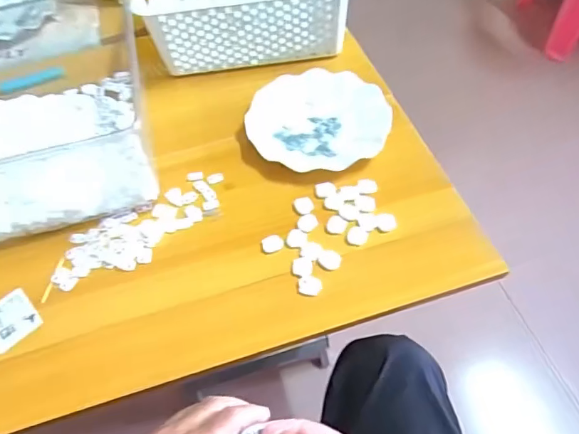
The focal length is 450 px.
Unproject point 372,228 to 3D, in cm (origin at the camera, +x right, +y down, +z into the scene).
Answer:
(9.4, 1.3, 51.0)

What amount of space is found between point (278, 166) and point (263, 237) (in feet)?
0.34

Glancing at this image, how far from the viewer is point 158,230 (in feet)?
1.76

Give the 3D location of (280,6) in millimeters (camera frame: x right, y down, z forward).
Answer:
(-13, -288, 618)

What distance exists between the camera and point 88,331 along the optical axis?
18.63 inches

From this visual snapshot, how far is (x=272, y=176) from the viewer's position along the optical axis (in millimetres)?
563

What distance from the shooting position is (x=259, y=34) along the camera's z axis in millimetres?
649

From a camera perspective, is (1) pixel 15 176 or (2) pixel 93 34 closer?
(1) pixel 15 176

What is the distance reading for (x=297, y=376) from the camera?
3.003ft

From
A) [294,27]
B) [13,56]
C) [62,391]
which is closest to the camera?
[62,391]

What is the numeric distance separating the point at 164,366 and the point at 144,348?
0.093 feet

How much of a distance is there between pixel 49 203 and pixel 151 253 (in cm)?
15.7

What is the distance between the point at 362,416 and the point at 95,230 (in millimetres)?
369

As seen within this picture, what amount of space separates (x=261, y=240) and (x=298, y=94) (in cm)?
23.5

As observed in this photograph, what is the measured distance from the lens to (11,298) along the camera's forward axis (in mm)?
503

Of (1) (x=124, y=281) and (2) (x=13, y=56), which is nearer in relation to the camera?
(1) (x=124, y=281)

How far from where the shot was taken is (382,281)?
0.48 meters

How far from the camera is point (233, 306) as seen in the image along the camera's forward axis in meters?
0.48

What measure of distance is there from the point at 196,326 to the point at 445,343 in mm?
853

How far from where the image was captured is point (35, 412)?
438mm

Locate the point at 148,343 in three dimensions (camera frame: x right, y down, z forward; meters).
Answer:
(-0.144, 0.130, 0.463)

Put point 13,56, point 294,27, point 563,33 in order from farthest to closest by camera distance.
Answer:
point 563,33 > point 13,56 > point 294,27

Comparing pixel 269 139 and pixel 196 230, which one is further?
pixel 269 139
